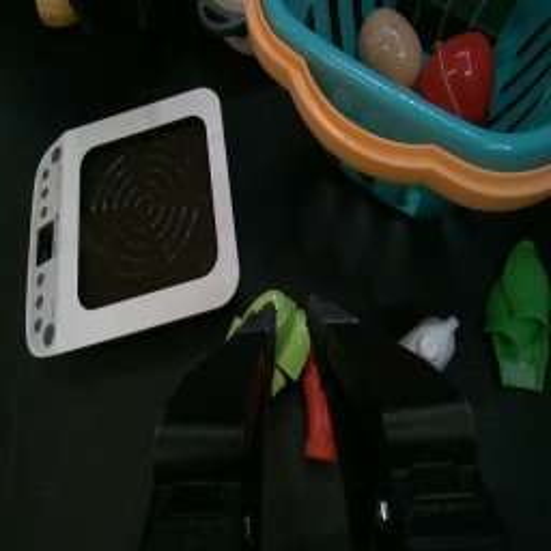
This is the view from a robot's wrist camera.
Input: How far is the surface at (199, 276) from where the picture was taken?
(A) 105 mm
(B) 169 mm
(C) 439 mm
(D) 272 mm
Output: (D) 272 mm
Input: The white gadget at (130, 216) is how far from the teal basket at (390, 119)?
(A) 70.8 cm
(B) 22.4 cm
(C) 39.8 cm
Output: (B) 22.4 cm
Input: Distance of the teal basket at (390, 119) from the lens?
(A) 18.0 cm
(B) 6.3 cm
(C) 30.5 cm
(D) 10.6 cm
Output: (A) 18.0 cm
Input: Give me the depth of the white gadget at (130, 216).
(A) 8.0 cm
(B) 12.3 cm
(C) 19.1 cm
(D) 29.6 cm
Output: (D) 29.6 cm
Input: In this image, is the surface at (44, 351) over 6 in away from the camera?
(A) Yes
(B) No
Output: (A) Yes
